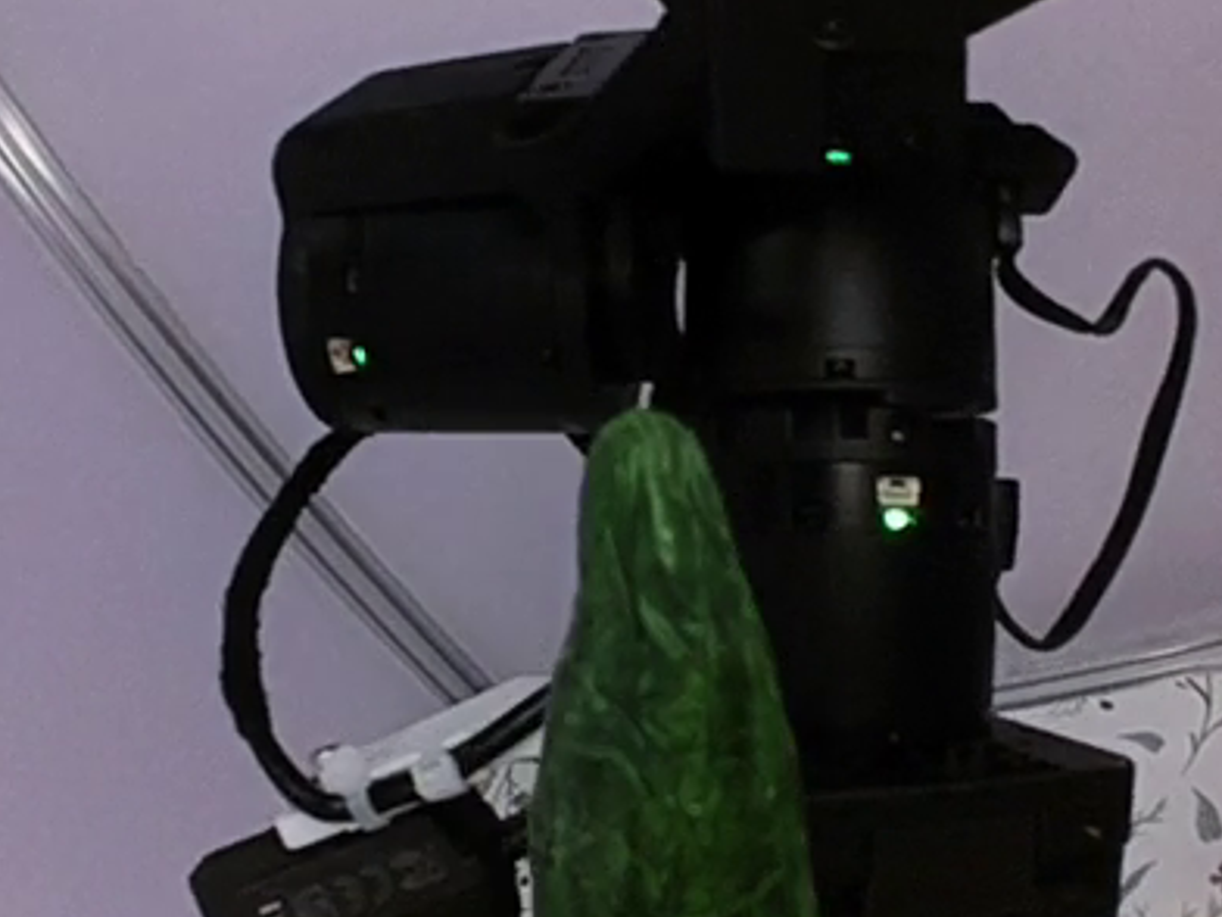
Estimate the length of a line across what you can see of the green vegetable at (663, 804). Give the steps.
True span ≈ 2.0 cm
Edge pixels: (531, 813), (802, 795)
Span in pixels = √((802 − 531)² + (813 − 795)²) = 272 px
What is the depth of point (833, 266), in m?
0.165
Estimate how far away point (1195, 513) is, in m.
0.516
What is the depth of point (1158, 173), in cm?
42.1
